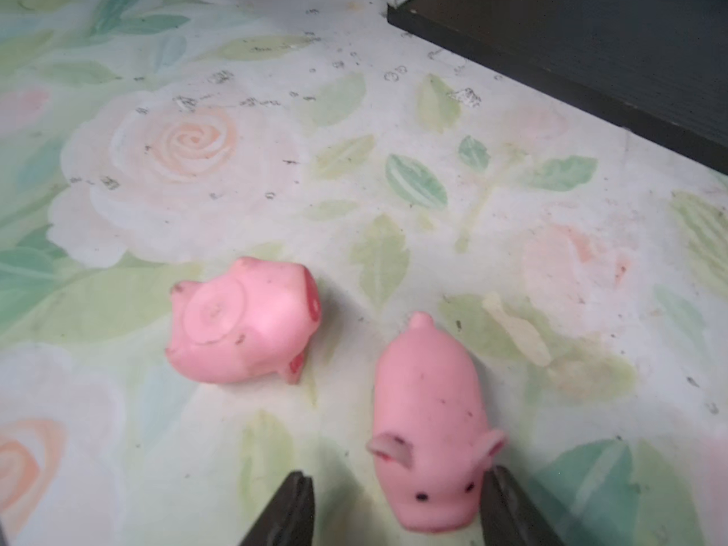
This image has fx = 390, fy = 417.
On which side, left or right, of the fingers is the small pig at pixel <246, 319>?
Answer: Left.
